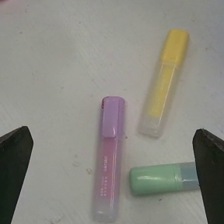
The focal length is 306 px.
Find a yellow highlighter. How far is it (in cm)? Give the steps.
Position in the image: (163, 82)
Edges: (147, 134), (181, 29)
Size in pixels = √((181 - 147)² + (134 - 29)²) = 110 px
Real size ≈ 11.8 cm
Distance from the camera = focal length × real size / size in pixels = 306 × 11.8 / 110 = 32.8 cm
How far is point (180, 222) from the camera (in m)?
0.27
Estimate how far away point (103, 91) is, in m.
0.32
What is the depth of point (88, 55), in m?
0.34
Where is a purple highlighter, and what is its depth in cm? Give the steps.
Position in the image: (109, 157)
Edges: (104, 221), (113, 96)
Size in pixels = √((113 - 104)² + (221 - 96)²) = 125 px
Real size ≈ 11.6 cm
Distance from the camera = focal length × real size / size in pixels = 306 × 11.6 / 125 = 28.4 cm
